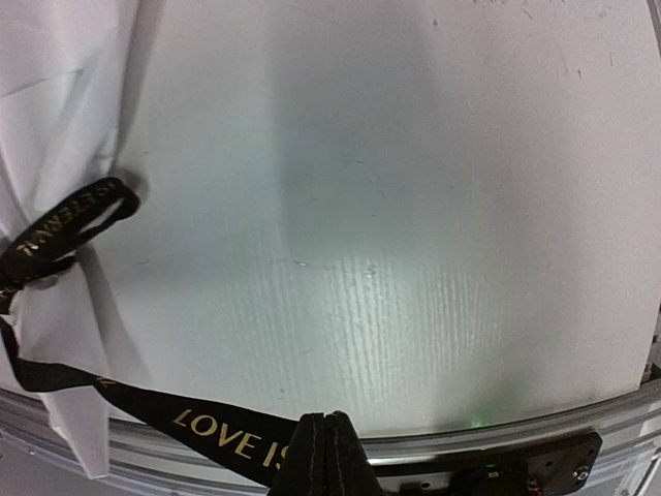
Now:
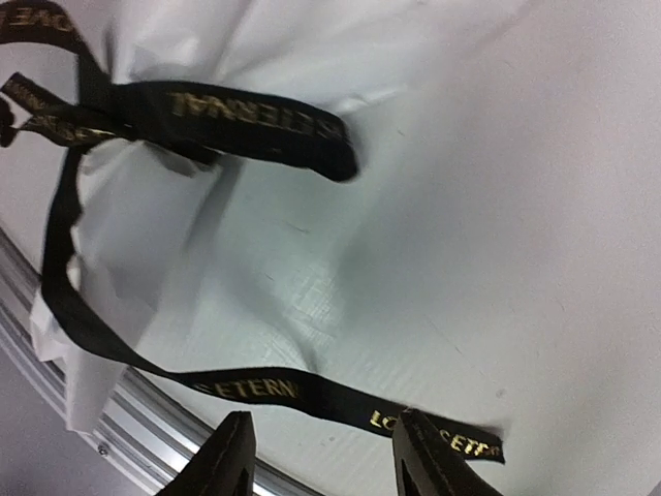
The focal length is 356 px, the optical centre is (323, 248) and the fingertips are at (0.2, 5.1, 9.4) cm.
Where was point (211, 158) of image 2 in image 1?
[69, 262]
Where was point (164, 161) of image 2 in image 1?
[42, 286]
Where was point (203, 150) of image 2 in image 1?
[59, 262]
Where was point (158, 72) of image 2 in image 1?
[7, 242]
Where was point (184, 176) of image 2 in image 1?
[53, 286]
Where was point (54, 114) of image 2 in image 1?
out of view
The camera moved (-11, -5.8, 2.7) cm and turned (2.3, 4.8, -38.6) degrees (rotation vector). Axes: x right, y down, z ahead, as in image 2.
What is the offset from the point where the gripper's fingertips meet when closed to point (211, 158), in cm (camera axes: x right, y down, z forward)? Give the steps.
In image 1: (69, 262)
Lens distortion: too large to triangulate
Estimated depth ≈ 16.5 cm
Right of the camera ≈ -5.5 cm
Down from the camera ≈ -4.4 cm
Offset = (right, down, depth) - fingertips = (-5.5, -4.4, 16.5) - (0.2, 5.1, 9.4) = (-5.7, -9.5, 7.1) cm
Between the fingers? no
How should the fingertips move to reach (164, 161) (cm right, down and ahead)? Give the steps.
In image 1: (42, 286)
Lens distortion: too large to triangulate
Estimated depth ≈ 14.6 cm
Right of the camera ≈ -7.1 cm
Down from the camera ≈ -3.9 cm
Offset = (right, down, depth) - fingertips = (-7.1, -3.9, 14.6) - (0.2, 5.1, 9.4) = (-7.3, -9.0, 5.2) cm
Between the fingers? no
